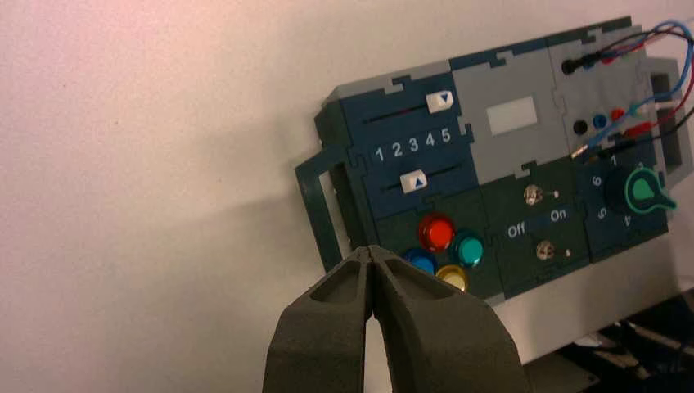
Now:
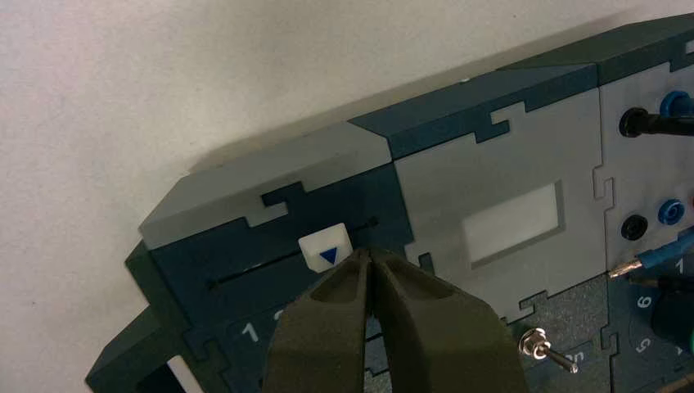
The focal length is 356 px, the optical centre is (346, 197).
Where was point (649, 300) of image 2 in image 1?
[599, 179]
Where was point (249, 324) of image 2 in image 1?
[379, 149]
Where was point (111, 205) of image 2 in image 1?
[276, 121]
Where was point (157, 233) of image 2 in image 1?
[344, 90]
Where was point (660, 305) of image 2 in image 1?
[608, 185]
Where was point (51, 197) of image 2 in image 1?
[245, 113]
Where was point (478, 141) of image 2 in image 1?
[491, 66]
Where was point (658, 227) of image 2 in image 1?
[593, 129]
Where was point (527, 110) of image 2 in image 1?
[514, 55]
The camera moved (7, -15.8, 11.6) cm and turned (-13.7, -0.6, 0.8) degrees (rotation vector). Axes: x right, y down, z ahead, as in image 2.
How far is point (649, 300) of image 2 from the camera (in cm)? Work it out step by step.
Same point in image 1: (599, 179)
Lens distortion: small
Corrected for the turn = (599, 179) rotated by (13.7, 0.6, -0.8) degrees = (615, 87)
Disparity in y = 87 - 300 = -213 px
Pixels from centre = 87 - 197 = -110 px
Depth = (focal length * move down - pixels from centre * move ahead) / disparity = (356 * (-15.8) - (-110) * 11.6) / (-213) = (-5624.8 - (-1276)) / (-213) = -4348.8 / (-213) = 20.4 cm
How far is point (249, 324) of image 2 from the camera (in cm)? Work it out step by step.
Same point in image 1: (379, 149)
Lens distortion: small
Corrected for the turn = (379, 149) rotated by (13.7, 0.6, -0.8) degrees = (384, 57)
Disparity in y = 57 - 324 = -267 px
Pixels from centre = 57 - 197 = -140 px
Depth = (focal length * move down - pixels from centre * move ahead) / disparity = (356 * (-15.8) - (-140) * 11.6) / (-267) = (-5624.8 - (-1624)) / (-267) = -4000.8 / (-267) = 15.0 cm
